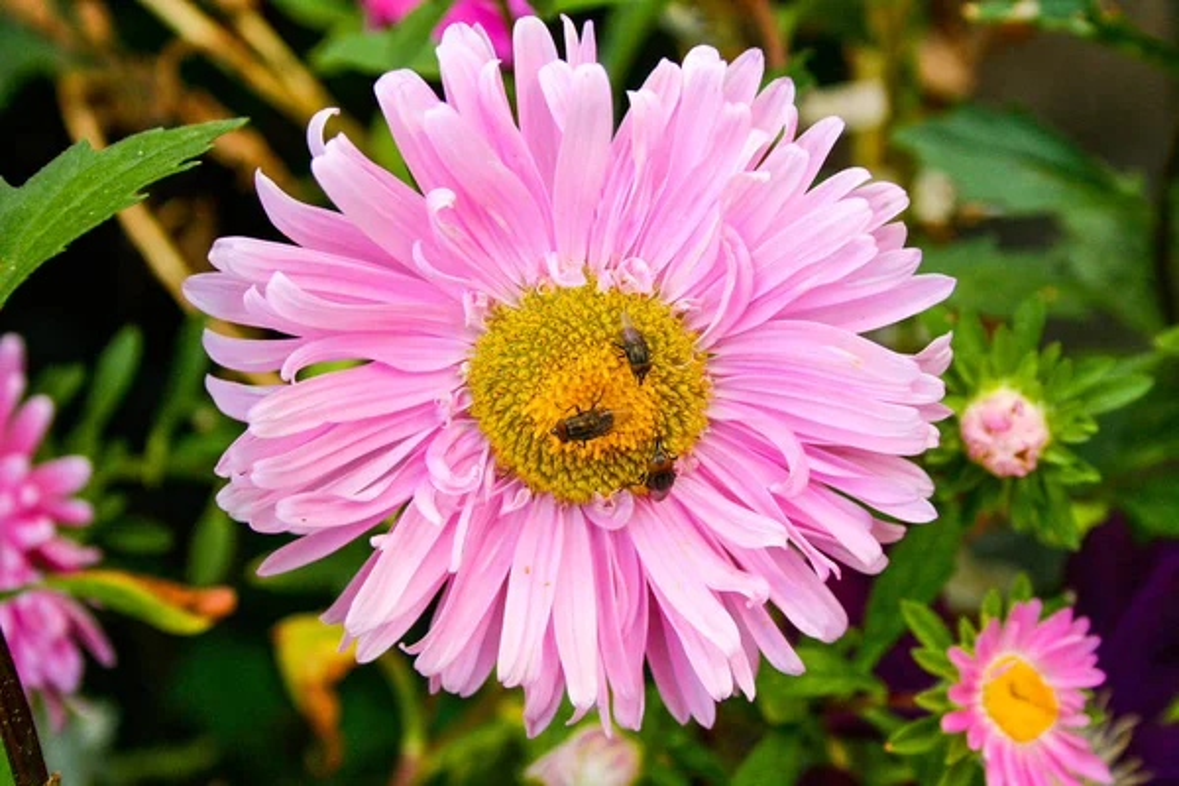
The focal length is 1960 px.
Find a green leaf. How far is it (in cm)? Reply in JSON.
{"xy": [1050, 191], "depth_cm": 34.0}
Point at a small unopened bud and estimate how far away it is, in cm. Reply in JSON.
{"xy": [1005, 433], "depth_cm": 25.4}
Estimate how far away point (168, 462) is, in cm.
34.1
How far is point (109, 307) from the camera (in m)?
0.40
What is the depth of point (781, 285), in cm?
24.2
